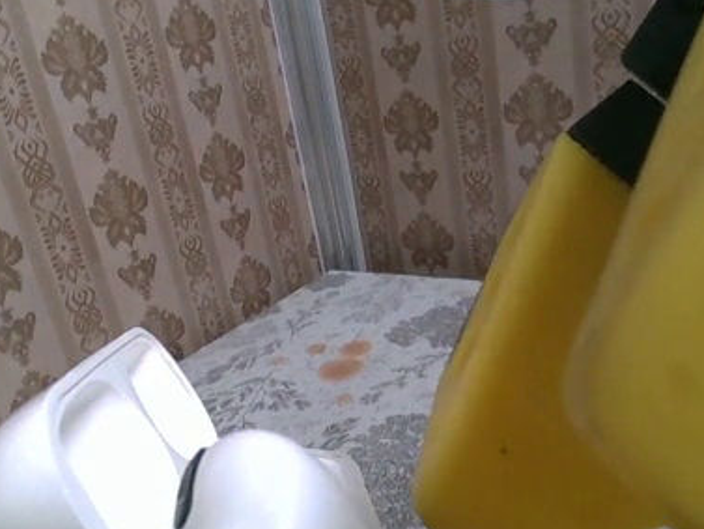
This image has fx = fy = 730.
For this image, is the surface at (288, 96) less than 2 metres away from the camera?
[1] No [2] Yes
2
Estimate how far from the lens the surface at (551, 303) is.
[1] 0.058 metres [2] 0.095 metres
2
